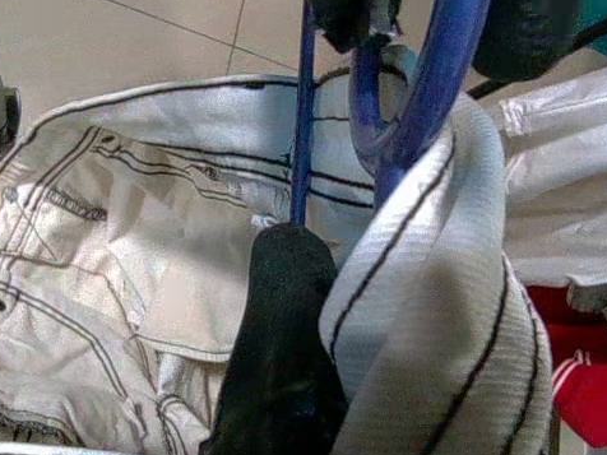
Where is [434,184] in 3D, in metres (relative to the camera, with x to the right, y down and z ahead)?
(0.016, -0.005, 0.061)

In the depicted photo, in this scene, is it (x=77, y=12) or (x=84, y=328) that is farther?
(x=77, y=12)

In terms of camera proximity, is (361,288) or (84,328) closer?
(361,288)

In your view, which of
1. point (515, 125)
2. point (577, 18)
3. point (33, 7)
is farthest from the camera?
point (33, 7)

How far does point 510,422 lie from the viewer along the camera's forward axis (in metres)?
0.061

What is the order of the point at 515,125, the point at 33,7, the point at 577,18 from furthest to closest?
the point at 33,7 > the point at 515,125 > the point at 577,18

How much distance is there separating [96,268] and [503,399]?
285 mm

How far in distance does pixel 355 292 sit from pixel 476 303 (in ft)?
0.048

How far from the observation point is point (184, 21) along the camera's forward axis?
914 millimetres

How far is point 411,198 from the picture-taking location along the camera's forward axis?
61mm

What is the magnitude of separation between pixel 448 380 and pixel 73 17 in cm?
94.4

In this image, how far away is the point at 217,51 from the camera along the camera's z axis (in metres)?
0.935

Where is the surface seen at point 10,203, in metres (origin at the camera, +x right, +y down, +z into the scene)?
(-0.160, -0.013, 0.281)

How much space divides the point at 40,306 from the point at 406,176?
0.280m

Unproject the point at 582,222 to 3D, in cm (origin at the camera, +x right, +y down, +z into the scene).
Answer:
(27.5, -0.5, 50.5)

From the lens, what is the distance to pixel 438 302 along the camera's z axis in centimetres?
6.2

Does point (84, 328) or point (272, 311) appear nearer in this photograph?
point (272, 311)

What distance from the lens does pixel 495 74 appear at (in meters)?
0.062

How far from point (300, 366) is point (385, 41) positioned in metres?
0.042

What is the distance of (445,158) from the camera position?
6.2 centimetres

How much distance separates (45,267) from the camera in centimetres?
29.5

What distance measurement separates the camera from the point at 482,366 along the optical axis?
6.1 cm

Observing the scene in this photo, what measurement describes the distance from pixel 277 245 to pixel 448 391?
37 millimetres
